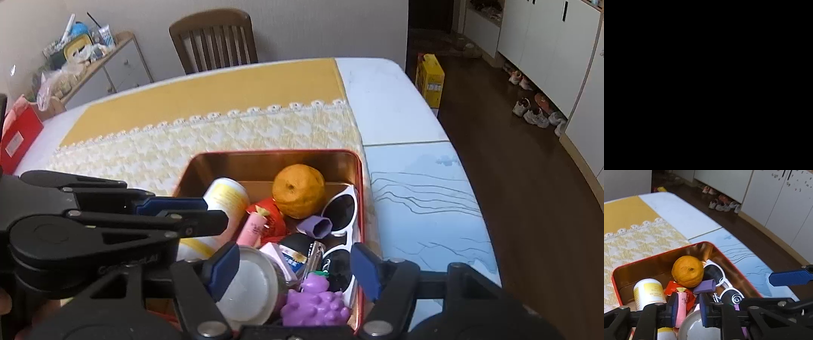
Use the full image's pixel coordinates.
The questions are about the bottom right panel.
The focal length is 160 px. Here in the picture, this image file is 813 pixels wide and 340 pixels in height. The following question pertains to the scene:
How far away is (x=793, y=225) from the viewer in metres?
1.652

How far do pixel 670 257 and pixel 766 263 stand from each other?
146.9cm

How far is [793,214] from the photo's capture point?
160.9 cm

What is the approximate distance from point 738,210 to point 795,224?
2.645ft

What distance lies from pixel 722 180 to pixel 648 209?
1940mm

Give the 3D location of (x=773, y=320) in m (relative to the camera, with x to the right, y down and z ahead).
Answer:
(0.038, 0.036, 0.081)

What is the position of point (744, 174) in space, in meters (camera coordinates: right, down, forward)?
(0.473, -1.004, 1.848)

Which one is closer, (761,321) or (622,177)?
(761,321)

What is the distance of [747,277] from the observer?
1.145 ft

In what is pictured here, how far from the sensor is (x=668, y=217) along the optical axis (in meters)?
0.439

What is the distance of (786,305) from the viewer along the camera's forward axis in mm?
113

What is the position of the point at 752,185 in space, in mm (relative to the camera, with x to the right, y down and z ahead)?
(559, -847, 1832)

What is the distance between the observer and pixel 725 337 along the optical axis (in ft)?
0.214

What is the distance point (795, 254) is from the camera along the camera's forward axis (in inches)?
68.59

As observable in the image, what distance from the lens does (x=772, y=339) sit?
0.199 feet

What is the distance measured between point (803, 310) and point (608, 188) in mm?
1274

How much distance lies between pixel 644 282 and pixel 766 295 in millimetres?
244

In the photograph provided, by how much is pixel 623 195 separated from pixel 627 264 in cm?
112.7

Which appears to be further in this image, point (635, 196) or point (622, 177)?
point (622, 177)

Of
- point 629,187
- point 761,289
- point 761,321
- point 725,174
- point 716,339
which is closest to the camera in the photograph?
point 761,321

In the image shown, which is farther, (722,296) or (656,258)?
(722,296)

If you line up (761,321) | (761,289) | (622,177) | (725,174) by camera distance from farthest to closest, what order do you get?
(725,174)
(622,177)
(761,289)
(761,321)

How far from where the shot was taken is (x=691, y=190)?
2.485 m
